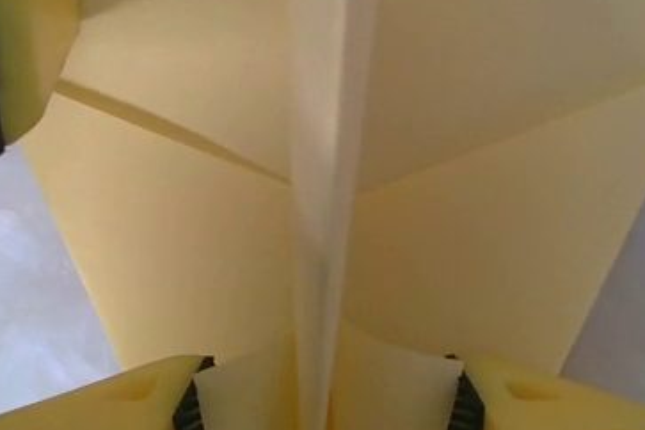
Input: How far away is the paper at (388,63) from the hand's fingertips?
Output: 0.045 m
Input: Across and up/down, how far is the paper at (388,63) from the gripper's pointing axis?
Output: right by 0.008 m, up by 0.038 m
